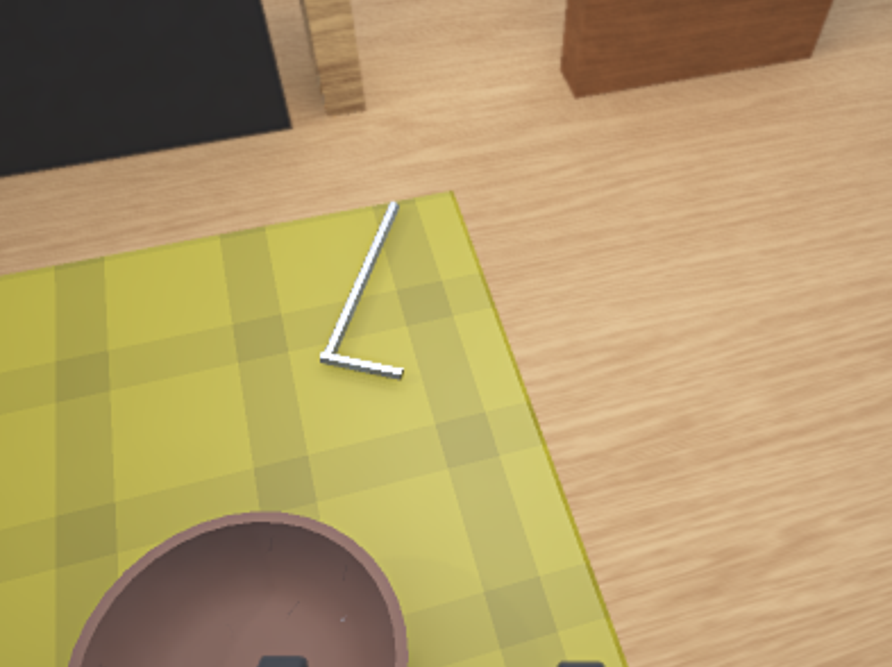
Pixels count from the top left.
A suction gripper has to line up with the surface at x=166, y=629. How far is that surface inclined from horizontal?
40°
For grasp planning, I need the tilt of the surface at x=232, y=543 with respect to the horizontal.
58°
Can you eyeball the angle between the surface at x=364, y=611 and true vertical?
39°
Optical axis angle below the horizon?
54°
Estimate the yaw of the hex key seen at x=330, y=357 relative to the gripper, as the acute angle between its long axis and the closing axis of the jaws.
78°
